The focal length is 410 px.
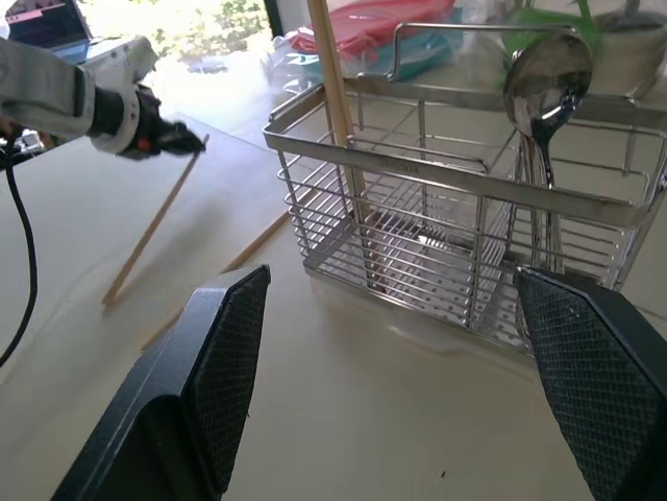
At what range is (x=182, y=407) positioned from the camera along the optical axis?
0.058 metres

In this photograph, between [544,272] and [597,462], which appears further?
[544,272]

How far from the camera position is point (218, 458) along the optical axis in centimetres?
6.6

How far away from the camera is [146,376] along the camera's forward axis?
0.200 feet

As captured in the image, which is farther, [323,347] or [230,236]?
[230,236]

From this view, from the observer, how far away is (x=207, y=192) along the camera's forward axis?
1.577 feet

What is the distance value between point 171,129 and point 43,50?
0.128m

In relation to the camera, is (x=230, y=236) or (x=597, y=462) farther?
(x=230, y=236)

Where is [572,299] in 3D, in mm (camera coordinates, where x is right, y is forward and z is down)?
(45, 76, 9)

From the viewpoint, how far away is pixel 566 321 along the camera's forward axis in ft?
0.257

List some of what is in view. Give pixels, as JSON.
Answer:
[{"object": "small shiny metal spoon", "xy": [544, 82]}]

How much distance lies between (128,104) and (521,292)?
38.8cm

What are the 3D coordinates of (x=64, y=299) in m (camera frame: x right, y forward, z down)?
(-0.247, 0.380, 0.045)

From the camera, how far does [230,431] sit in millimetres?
71

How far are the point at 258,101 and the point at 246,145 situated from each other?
151mm

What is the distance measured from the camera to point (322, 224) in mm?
330

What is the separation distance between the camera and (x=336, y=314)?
1.036 feet
